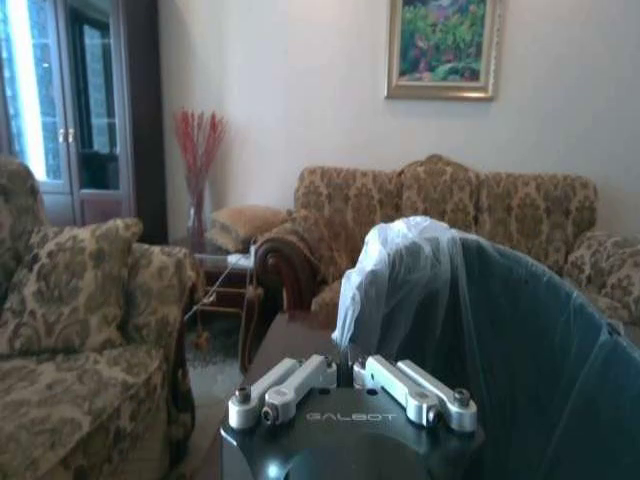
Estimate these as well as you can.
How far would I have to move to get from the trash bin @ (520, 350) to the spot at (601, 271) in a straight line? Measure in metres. 2.09
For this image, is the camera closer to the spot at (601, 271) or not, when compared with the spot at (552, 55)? Yep.
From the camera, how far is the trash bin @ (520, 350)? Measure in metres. 0.25
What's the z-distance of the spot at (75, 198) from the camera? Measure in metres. 2.34
